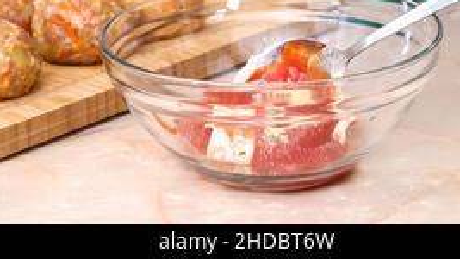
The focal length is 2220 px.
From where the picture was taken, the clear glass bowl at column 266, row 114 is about 100.2 centimetres away.
